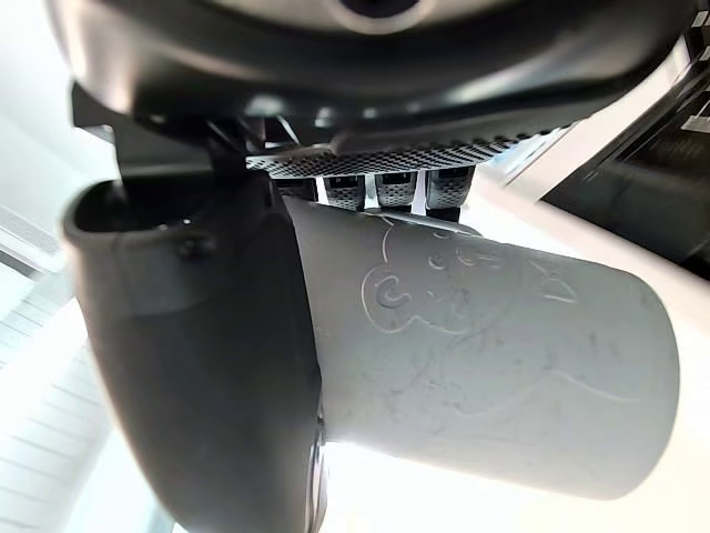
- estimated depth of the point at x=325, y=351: 0.071 metres
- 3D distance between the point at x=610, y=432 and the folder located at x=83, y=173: can't see any folder
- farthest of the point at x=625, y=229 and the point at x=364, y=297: the point at x=625, y=229
